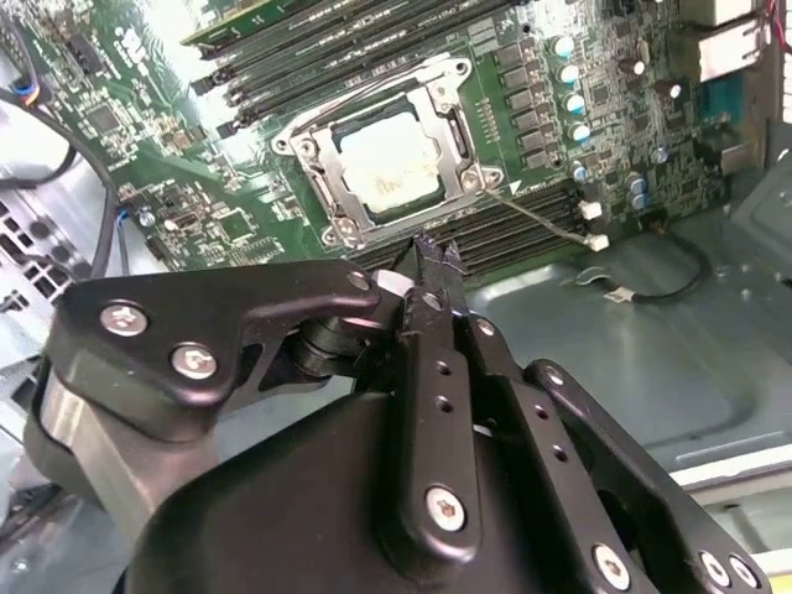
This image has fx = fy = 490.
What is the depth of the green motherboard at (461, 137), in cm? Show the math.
Real size ≈ 30.8 cm
Edge pixels: (84, 137), (705, 137)
Apparent size = 705 − 84 = 621 px
Distance = focal length × real size ÷ apparent size = 490 × 30.8 ÷ 621 = 24.3 cm
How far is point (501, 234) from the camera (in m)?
0.270
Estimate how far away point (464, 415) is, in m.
0.083
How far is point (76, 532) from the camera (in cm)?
25.8
